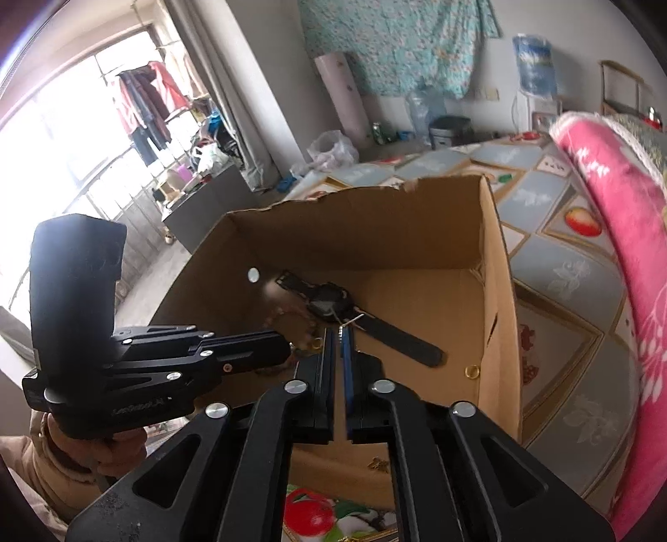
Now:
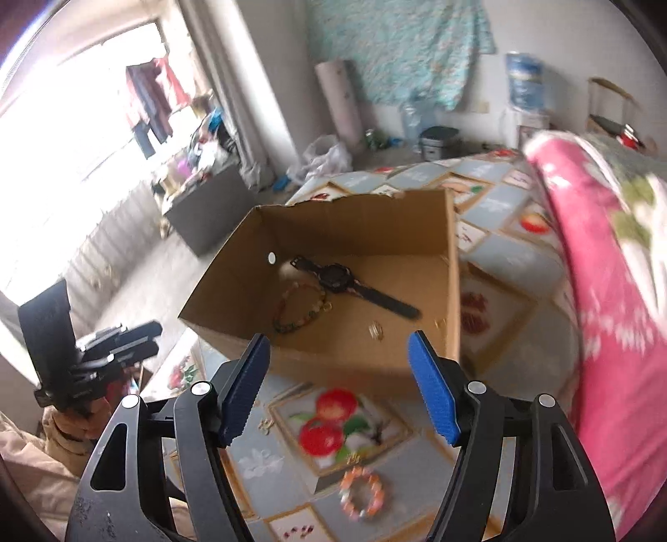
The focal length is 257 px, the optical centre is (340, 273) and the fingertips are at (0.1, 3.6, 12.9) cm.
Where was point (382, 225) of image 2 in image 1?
[390, 230]
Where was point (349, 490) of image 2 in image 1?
out of view
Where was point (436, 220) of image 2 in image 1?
[464, 218]
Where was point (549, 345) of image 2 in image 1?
[609, 396]
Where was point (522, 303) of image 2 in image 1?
[580, 336]
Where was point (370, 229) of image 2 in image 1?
[374, 236]
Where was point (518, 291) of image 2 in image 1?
[573, 318]
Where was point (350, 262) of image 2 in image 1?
[349, 280]
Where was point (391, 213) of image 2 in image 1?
[400, 211]
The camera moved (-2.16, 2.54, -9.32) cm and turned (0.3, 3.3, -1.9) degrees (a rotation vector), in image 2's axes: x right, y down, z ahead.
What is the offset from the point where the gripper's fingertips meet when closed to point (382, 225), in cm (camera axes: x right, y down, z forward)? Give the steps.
Same point in image 1: (390, 230)
Lens distortion: small
With the camera's turn undone = (390, 230) rotated by (-0.3, -3.3, 1.9) degrees = (376, 233)
Disparity in y = 233 - 225 = 8 px, too small to triangulate
Estimated depth: about 33.8 cm
Right of the camera: about 5.7 cm
Down from the camera: about -6.4 cm
From the fingertips = (right, down, depth) - fingertips = (5.7, -6.4, 33.8) - (0.1, 3.6, 12.9) = (5.6, -10.0, 20.9) cm
Would the fingertips close on that exact spot? no
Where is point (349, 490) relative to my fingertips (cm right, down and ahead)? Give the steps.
Same point in image 1: out of view, so can't triangulate
Estimated depth: about 18.0 cm
Right of the camera: about 0.8 cm
Down from the camera: about 20.9 cm
From the fingertips = (right, down, depth) - fingertips = (0.8, 20.9, 18.0) - (0.1, 3.6, 12.9) = (0.7, 17.3, 5.1) cm
Would the fingertips close on that exact spot? no
